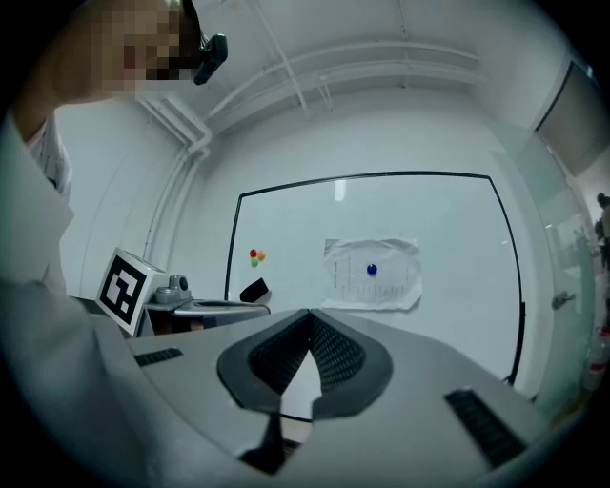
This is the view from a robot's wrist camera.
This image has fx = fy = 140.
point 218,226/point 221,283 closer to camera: Point 221,283
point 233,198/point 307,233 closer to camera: Point 307,233
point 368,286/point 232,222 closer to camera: Point 368,286
